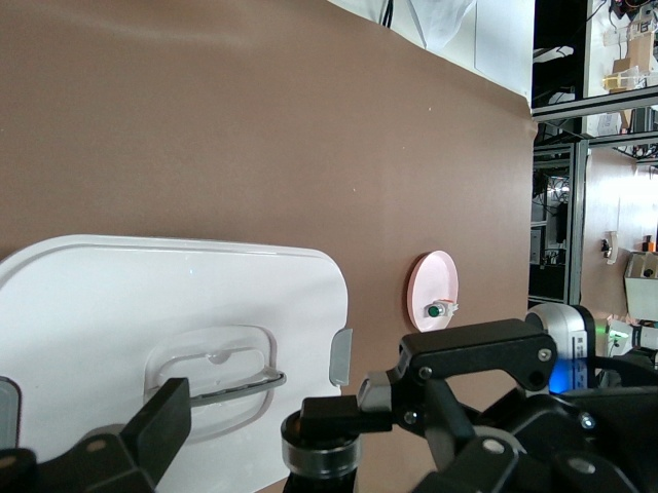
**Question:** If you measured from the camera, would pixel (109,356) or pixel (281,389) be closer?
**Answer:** Pixel (109,356).

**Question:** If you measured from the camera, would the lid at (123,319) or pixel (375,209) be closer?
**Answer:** The lid at (123,319).

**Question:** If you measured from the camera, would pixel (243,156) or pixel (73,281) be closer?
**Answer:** Pixel (73,281).

